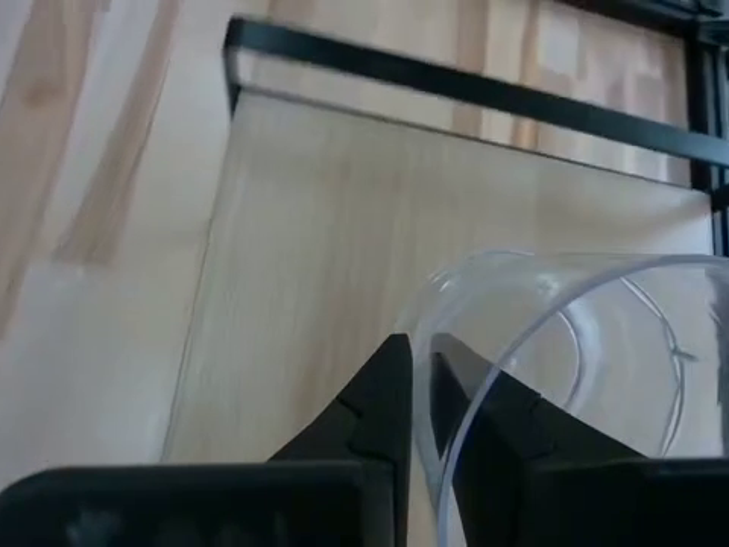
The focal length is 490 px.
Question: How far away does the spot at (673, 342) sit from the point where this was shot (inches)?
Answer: The depth is 8.0 in.

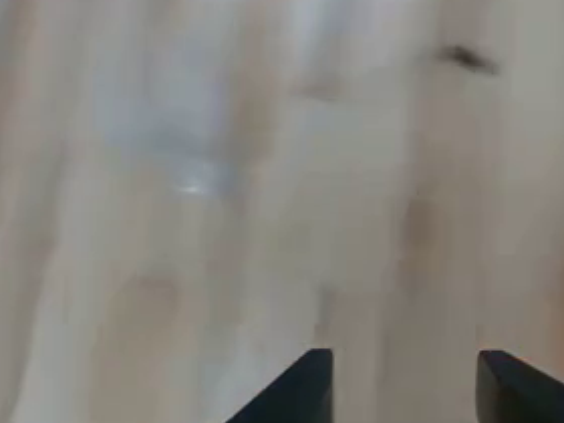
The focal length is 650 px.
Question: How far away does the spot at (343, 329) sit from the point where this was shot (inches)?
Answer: The depth is 16.5 in.

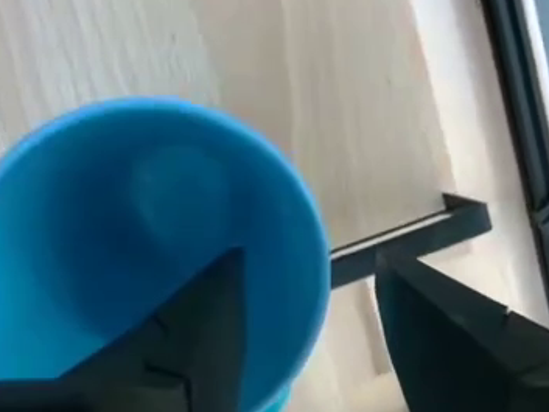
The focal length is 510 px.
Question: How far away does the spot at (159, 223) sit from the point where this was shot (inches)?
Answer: The depth is 6.5 in.

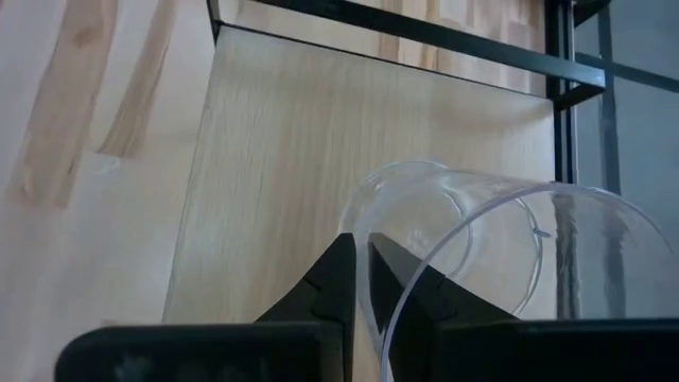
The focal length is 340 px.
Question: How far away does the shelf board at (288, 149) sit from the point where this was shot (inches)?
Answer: The depth is 6.7 in.

